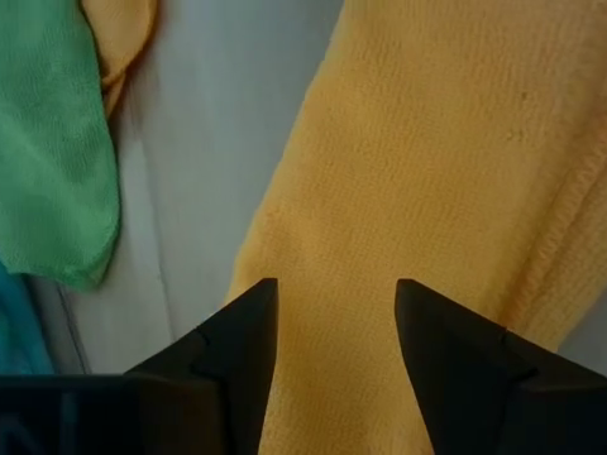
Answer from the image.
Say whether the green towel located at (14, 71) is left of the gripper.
Yes.

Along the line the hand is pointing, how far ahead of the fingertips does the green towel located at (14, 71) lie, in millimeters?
126 millimeters.

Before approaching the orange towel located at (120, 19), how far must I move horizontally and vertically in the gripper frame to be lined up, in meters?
Left 0.107 meters / up 0.087 meters.

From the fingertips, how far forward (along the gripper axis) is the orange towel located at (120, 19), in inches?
5.4 inches.

